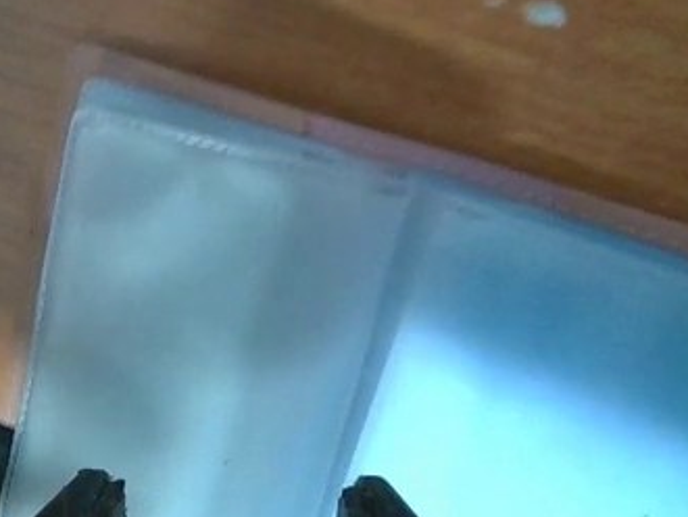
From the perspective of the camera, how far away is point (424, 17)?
13.6cm

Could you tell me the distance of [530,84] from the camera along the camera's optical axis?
0.131 m

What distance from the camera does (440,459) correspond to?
0.136 metres

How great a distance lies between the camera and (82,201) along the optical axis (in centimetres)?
16.6

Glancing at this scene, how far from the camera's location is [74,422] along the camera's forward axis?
0.544 ft

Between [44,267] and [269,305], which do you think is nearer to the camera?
[269,305]

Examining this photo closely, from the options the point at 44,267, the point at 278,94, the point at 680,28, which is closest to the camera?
the point at 680,28

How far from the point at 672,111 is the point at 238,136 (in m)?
0.069

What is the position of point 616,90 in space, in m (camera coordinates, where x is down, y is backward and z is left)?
(-0.025, -0.127, -0.040)

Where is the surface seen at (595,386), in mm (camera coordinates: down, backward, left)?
(19, -126, -36)

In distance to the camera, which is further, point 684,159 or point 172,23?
point 172,23

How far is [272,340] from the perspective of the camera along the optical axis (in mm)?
141

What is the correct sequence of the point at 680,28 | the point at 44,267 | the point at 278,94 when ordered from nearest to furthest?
the point at 680,28, the point at 278,94, the point at 44,267

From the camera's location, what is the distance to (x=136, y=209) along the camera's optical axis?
15.8 cm

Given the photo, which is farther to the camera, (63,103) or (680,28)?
(63,103)

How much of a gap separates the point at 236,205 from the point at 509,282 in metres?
0.047

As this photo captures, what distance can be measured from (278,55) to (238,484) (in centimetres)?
7.8

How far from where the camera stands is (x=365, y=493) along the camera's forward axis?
8.7 centimetres

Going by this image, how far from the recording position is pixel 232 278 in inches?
5.60

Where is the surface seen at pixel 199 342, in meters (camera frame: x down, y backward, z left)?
(0.015, -0.146, 0.026)

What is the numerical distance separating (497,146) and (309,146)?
31 millimetres
